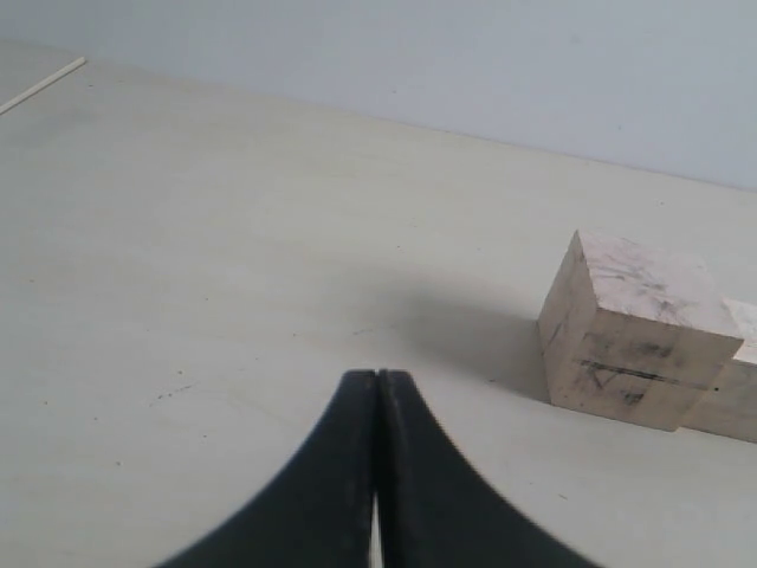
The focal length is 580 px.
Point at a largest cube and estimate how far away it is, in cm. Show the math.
Location: (635, 330)
Edges: (543, 306), (723, 366)
Span in pixels = √((723 - 543)² + (366 - 306)²) = 190 px
Physical span ≈ 10.8 cm
Depth = focal length · physical span / span in pixels = 580 · 10.8 / 190 = 33.0 cm
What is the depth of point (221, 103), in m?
0.639
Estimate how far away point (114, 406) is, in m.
0.307
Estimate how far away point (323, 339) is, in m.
0.368
